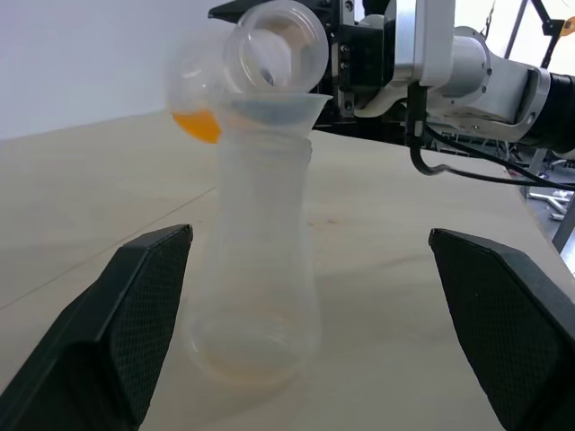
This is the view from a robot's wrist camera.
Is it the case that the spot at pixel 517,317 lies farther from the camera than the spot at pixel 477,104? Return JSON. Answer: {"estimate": false}
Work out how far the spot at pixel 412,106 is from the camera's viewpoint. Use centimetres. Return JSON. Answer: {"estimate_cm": 21}
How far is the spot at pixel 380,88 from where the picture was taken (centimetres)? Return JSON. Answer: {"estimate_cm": 21}
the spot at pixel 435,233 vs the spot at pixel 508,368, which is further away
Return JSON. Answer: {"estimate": "spot at pixel 435,233"}
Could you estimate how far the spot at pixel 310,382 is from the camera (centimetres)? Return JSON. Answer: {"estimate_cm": 19}
